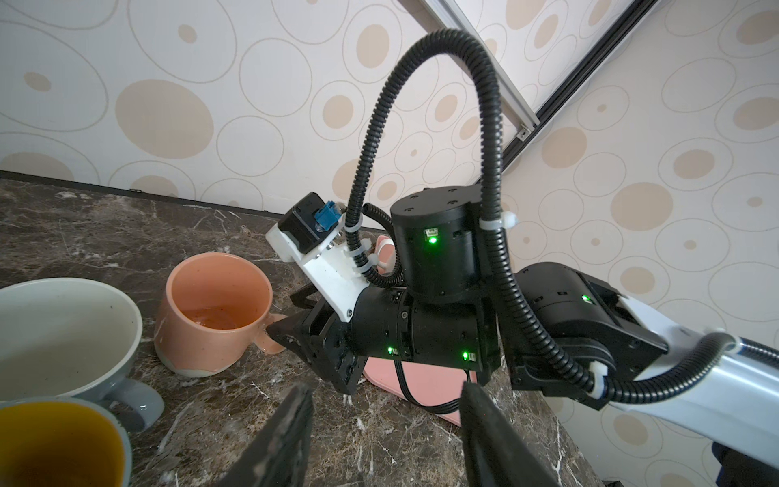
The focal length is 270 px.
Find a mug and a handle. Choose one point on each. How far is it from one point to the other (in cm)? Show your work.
Mug: pixel (215, 315), depth ~ 33.0 cm
Handle: pixel (131, 391), depth ~ 18.0 cm
Gap across the image ~ 3.9 cm
Depth gap = 33.0 - 18.0 = 15.0 cm
Straight-line distance = sqrt(gap across the image**2 + depth gap**2) = sqrt(3.9**2 + 15.0**2) = 15.5 cm
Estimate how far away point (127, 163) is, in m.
0.38
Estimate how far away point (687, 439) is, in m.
0.56
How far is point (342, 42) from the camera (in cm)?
41.0
